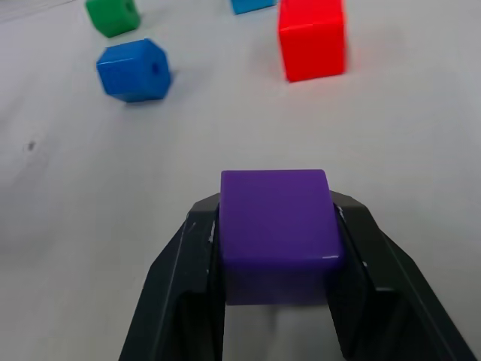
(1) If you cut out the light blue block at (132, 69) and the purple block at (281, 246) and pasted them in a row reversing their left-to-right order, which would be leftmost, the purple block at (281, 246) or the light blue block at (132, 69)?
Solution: the purple block
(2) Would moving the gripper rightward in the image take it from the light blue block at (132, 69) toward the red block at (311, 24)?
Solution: yes
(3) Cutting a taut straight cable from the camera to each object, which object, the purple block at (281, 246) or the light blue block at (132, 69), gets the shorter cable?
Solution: the purple block
